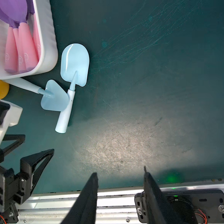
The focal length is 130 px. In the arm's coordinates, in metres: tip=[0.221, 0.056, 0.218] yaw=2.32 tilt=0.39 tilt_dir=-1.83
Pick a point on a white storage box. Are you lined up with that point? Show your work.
White storage box: at (48, 40)
Going straight down, the gripper lands at: (138, 120)
Error right in the picture ≈ -0.188 m
Error up in the picture ≈ 0.161 m
Picture right, in the arm's axes = (cos(yaw), sin(yaw)) = (cos(2.32), sin(2.32)) = (-0.681, 0.732)
Picture up, in the arm's axes = (-sin(yaw), cos(yaw)) = (-0.732, -0.681)
Move = error right × picture right + error up × picture up = -0.188 × (-0.681, 0.732) + 0.161 × (-0.732, -0.681) = (0.010, -0.247) m
New position = tip + move = (0.221, 0.056) + (0.010, -0.247) = (0.231, -0.191) m
Length of the move = √(0.010² + (-0.247)²) = 0.247 m
Lined up (within 0.02 m)? 0.247 ≥ 0.02, so no
